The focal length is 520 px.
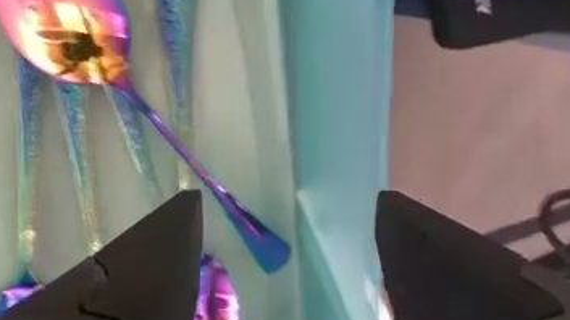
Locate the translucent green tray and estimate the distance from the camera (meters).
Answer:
[344, 68], 0.247 meters

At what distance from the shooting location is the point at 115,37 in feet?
0.679

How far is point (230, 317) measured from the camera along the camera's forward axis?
0.263 metres

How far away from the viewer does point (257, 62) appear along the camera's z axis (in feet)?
0.815

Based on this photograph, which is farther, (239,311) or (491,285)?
(239,311)

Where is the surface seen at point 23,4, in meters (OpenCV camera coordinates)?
(-0.099, -0.059, 0.187)

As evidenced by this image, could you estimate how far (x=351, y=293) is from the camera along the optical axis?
264 mm

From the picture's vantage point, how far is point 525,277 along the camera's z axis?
0.073 meters

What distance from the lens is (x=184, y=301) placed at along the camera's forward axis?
8.8 centimetres

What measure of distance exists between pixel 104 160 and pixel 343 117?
0.378ft

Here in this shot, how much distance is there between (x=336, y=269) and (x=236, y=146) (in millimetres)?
80

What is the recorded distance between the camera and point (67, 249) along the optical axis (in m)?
0.234

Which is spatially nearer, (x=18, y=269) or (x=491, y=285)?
(x=491, y=285)

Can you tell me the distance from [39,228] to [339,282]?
0.145 meters

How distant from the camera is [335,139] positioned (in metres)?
0.265

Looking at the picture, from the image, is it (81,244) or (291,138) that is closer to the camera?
(81,244)

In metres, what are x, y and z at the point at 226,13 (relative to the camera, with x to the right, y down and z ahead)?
(-0.027, -0.067, 0.234)

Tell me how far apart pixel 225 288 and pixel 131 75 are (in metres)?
0.117
